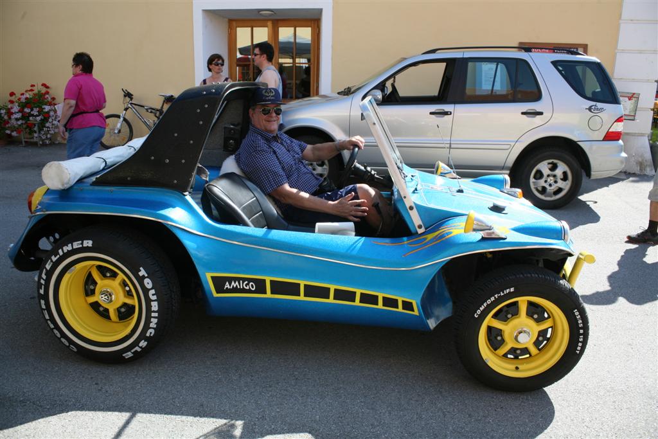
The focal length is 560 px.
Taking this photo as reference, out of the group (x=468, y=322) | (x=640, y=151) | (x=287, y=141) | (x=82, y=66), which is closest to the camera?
(x=468, y=322)

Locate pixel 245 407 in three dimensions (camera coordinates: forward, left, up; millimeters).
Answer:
(2875, 427, -967)

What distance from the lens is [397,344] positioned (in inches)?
141

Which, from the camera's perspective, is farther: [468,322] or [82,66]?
[82,66]

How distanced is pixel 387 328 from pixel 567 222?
140 inches

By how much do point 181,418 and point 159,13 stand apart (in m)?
9.30

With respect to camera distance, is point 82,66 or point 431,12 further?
point 431,12

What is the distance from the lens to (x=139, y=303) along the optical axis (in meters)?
3.10

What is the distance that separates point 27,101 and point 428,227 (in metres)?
10.1

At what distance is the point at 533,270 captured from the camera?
116 inches

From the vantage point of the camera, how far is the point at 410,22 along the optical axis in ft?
31.7

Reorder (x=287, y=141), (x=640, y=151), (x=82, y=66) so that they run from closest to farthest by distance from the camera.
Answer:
(x=287, y=141), (x=82, y=66), (x=640, y=151)

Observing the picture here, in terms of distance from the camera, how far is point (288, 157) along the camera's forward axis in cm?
400

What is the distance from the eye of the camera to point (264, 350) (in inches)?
136

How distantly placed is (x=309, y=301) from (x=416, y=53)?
771 cm

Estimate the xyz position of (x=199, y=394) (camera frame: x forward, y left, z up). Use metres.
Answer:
(2.98, 0.69, -0.93)

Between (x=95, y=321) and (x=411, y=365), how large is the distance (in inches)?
74.2

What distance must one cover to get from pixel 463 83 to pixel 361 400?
5036 mm

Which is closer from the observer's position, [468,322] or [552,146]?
[468,322]

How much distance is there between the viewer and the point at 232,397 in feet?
9.72

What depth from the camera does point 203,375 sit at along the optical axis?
10.4 ft

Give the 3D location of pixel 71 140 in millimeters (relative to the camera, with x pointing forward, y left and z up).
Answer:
(6348, 2918, 896)

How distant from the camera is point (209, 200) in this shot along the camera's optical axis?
3387 mm
